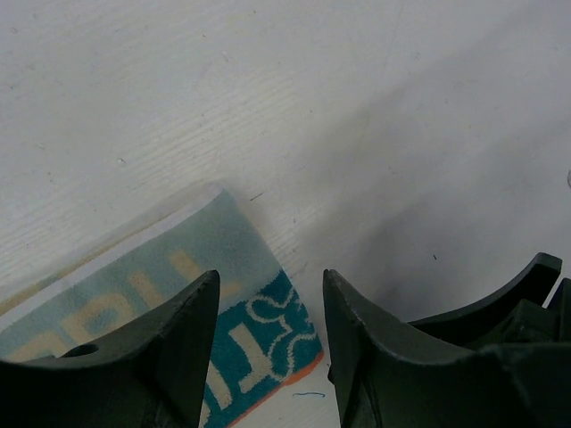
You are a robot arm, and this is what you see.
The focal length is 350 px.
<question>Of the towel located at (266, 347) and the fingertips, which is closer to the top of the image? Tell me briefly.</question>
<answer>The fingertips are nearer the top of the image than the towel located at (266, 347).</answer>
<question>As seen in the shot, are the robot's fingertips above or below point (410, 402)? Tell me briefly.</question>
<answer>In the shot, the robot's fingertips are above point (410, 402).</answer>
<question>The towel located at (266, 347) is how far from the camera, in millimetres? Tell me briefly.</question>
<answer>Maybe 219 mm.</answer>
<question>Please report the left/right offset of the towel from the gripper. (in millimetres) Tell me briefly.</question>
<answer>From here, 8 mm left.</answer>
